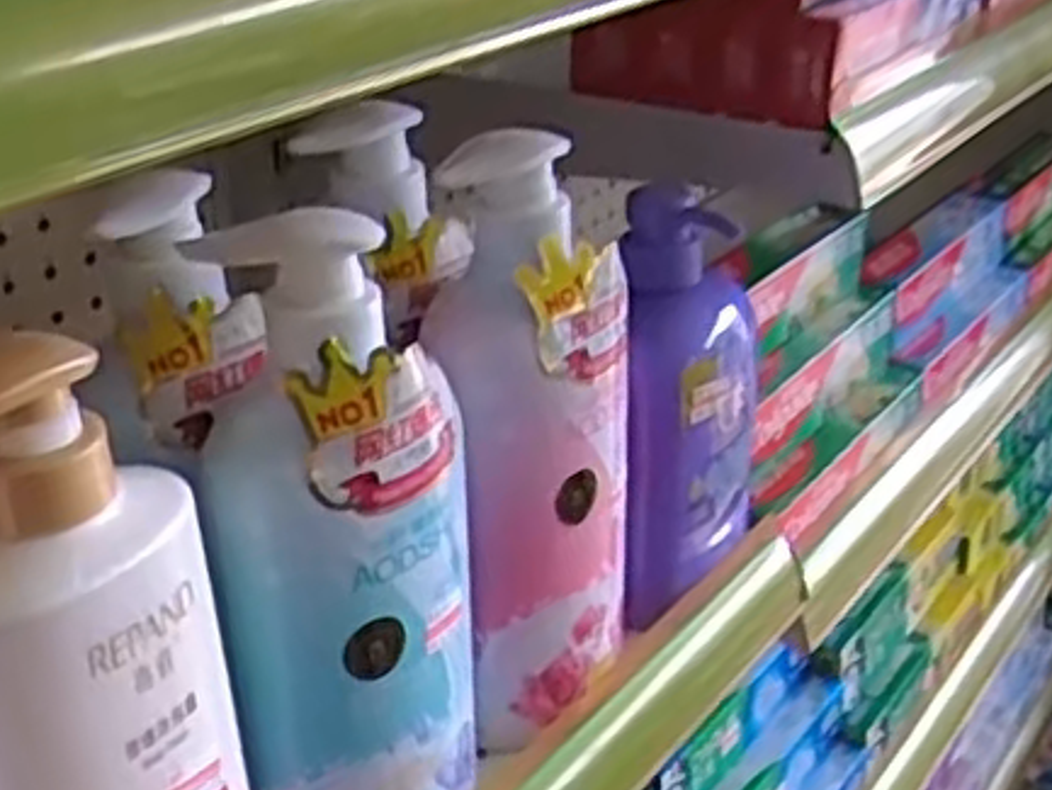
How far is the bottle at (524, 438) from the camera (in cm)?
51.4
